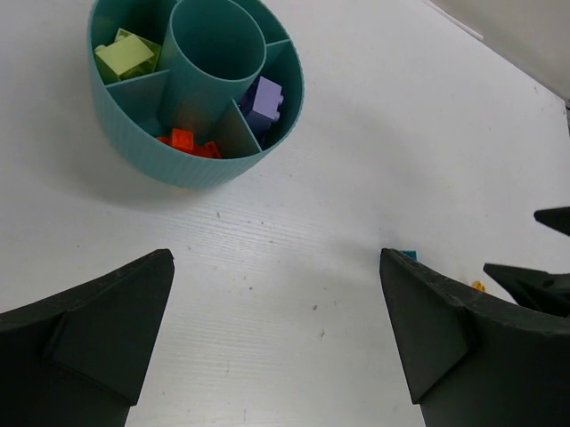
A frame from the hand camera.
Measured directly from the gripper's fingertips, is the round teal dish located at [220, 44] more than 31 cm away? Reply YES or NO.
NO
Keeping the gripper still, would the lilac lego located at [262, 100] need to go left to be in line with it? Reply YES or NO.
NO
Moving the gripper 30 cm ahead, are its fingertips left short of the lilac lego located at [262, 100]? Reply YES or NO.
NO
